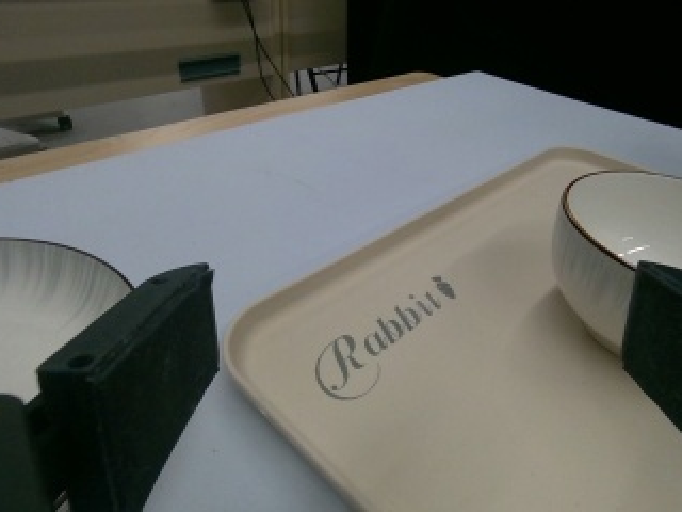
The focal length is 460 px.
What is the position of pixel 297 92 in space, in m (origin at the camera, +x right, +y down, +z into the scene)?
(-0.157, -0.599, 1.709)

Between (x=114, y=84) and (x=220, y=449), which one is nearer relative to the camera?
(x=220, y=449)

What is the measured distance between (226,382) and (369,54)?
59.04 inches

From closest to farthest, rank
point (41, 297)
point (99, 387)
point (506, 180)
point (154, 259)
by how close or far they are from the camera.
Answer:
point (99, 387) < point (41, 297) < point (154, 259) < point (506, 180)

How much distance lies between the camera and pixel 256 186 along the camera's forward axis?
0.351 meters

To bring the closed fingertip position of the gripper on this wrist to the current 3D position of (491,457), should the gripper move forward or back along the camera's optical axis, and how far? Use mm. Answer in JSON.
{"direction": "forward", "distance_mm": 62}

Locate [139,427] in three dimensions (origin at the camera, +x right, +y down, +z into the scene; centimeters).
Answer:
(-2.9, 2.5, 6.8)

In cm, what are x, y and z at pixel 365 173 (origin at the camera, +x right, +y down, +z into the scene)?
(2.1, -6.7, 37.5)

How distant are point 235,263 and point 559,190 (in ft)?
0.855

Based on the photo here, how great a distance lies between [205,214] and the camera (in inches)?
12.39

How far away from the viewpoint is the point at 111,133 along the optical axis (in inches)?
70.36

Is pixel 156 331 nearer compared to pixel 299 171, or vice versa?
pixel 156 331

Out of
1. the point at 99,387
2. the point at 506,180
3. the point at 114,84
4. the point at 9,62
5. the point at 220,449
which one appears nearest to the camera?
the point at 99,387

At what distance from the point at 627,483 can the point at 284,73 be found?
5.380ft

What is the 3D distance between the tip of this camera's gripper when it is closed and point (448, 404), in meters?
0.103

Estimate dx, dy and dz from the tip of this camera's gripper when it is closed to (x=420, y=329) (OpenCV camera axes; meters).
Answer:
(0.024, 0.029, 0.119)

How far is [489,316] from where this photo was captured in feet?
0.786

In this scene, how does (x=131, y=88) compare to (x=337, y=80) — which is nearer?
(x=131, y=88)

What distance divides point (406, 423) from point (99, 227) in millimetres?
227

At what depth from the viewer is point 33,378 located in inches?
7.75

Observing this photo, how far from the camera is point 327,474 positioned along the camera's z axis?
0.161 metres

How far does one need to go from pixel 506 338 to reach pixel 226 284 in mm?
150

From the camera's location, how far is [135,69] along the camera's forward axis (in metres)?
1.305

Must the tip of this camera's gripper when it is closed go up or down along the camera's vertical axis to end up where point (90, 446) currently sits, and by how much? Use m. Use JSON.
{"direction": "down", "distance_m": 0.017}

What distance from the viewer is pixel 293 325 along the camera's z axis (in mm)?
230

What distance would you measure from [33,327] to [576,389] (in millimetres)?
247

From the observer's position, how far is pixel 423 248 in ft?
0.945
